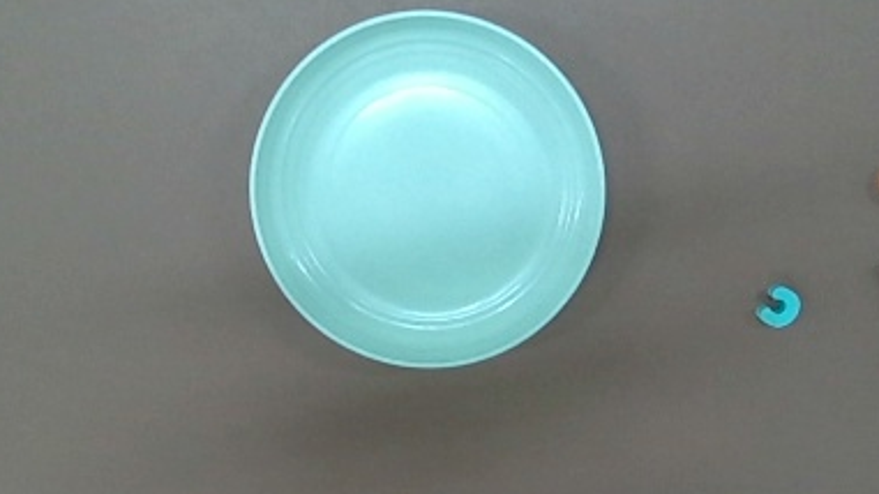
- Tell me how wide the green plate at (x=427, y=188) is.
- 19.8cm
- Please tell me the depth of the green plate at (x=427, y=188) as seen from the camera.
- 51.5cm
